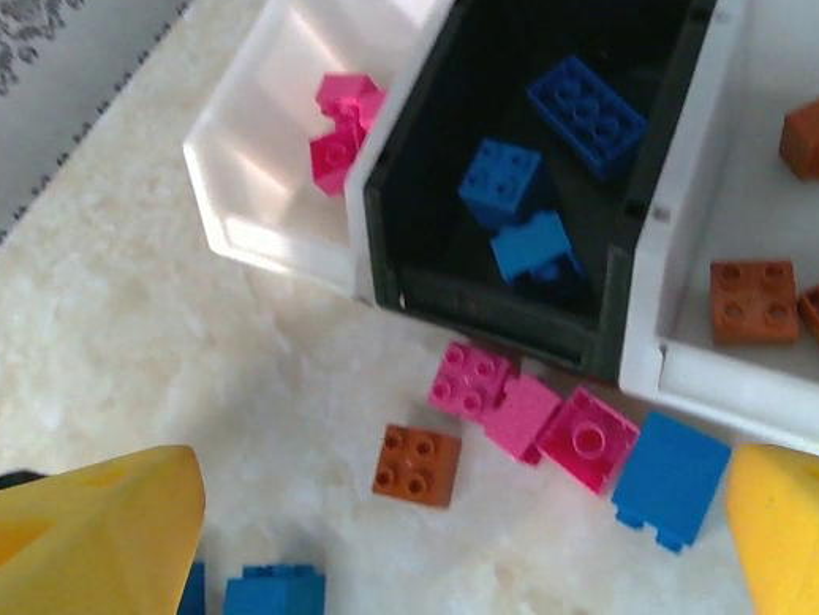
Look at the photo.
If you swept your eyes up from the bottom edge of the picture, which of the orange lego @ x=751, y=291 or the blue lego @ x=668, y=487 would you come to first?
=> The blue lego
If x were measured leftward from the right edge, which of the orange lego @ x=751, y=291 and the image centre would have the higher x, the object or the centre?
=> The centre
